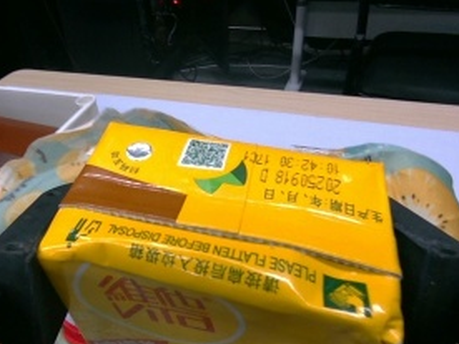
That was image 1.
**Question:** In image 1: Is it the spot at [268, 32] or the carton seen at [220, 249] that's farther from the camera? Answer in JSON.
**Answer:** {"estimate": "spot at [268, 32]"}

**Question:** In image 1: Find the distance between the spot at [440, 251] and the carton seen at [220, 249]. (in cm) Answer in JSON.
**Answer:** {"estimate_cm": 4.2}

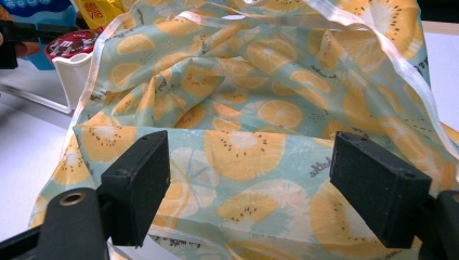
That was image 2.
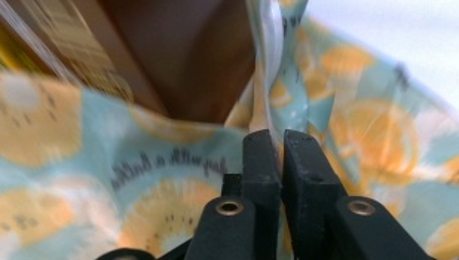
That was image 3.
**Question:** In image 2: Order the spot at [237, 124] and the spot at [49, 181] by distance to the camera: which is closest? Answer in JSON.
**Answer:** {"estimate": "spot at [49, 181]"}

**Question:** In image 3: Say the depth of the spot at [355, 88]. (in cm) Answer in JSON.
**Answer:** {"estimate_cm": 18.1}

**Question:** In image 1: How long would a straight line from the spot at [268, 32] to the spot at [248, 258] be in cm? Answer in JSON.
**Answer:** {"estimate_cm": 218.1}

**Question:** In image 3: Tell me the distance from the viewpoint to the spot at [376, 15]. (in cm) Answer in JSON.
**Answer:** {"estimate_cm": 22.9}

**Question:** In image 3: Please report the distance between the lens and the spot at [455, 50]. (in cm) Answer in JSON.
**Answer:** {"estimate_cm": 19.4}

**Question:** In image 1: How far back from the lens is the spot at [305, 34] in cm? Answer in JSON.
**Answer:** {"estimate_cm": 165.0}

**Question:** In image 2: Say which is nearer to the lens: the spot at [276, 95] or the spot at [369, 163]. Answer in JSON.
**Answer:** {"estimate": "spot at [369, 163]"}

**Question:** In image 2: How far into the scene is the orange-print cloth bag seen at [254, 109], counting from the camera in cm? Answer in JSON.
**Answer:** {"estimate_cm": 26.9}

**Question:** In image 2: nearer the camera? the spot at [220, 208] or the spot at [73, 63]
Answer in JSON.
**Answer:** {"estimate": "spot at [220, 208]"}

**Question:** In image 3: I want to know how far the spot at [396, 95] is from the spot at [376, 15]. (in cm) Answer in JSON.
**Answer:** {"estimate_cm": 8.7}

